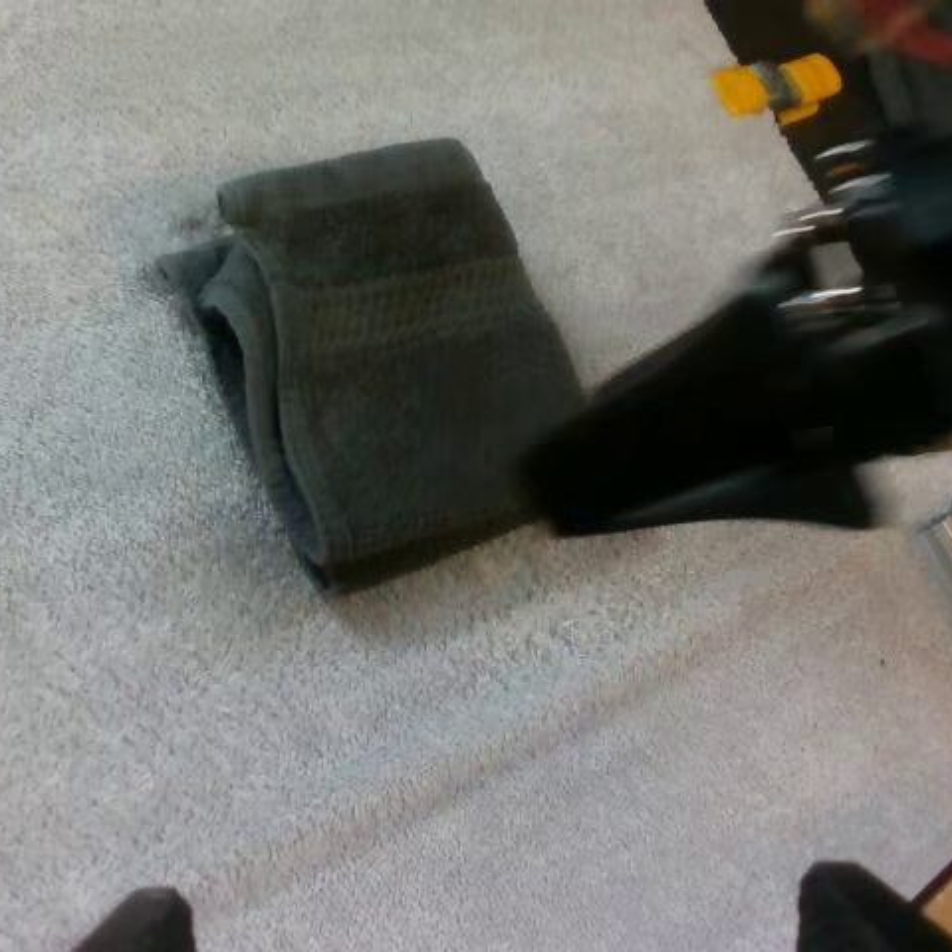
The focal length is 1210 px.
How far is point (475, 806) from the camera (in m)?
0.363
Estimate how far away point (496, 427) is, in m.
0.393
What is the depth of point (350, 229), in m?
0.388
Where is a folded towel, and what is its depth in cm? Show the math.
Pixel: (383, 379)
Opposite edges: (296, 167), (476, 541)
Size in pixels = sqrt((476 - 296)**2 + (541 - 167)**2) = 415 px
Real size ~ 13.3 cm
Depth = focal length * real size / size in pixels = 1210 * 13.3 / 415 = 38.8 cm
